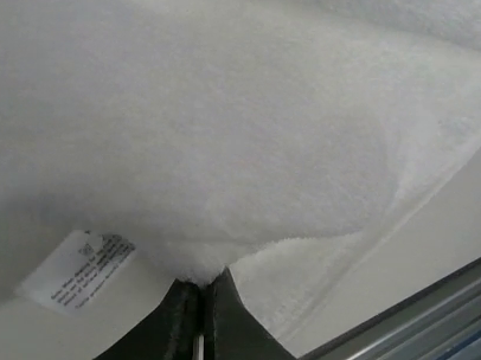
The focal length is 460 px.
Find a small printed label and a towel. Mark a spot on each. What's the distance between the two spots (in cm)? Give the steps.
Small printed label: pixel (72, 275), depth: about 15.9 cm
Towel: pixel (217, 85), depth: about 15.0 cm
Difference in the image plane: about 8.1 cm
Depth difference = 15.9 - 15.0 = 0.9 cm
Distance = sqrt(difference in the image plane^2 + depth difference^2) = sqrt(8.1^2 + 0.9^2) = 8.1 cm
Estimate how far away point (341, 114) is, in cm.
17.6
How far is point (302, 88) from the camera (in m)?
0.165
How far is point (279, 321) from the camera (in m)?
0.221
